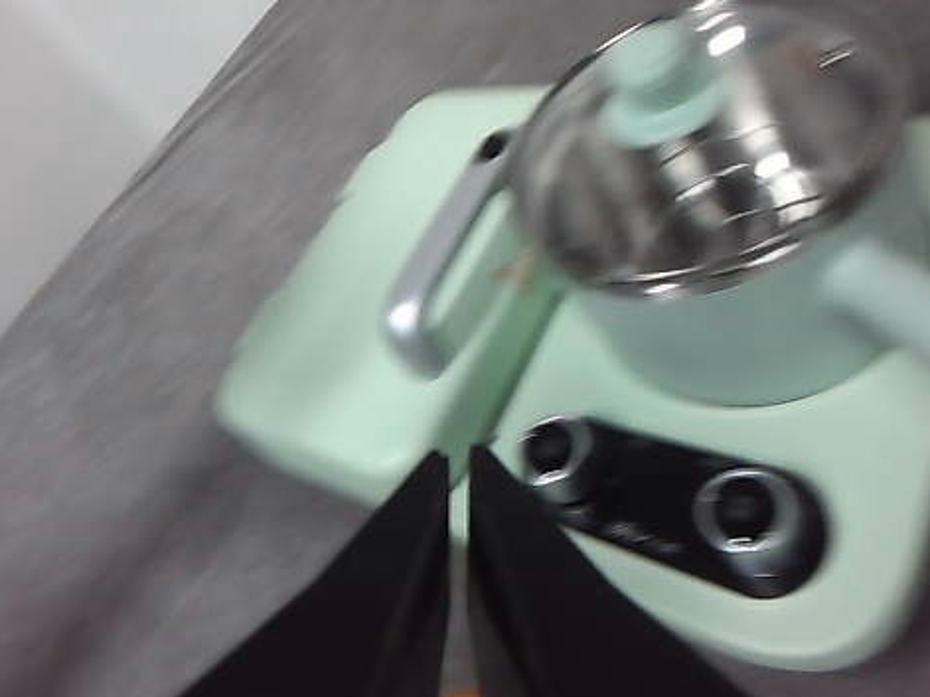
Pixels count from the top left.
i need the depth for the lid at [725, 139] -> Somewhere near 35.5 centimetres.
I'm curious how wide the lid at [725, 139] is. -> Probably around 10.1 centimetres.
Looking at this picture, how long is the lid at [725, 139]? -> I'd say 14.7 centimetres.
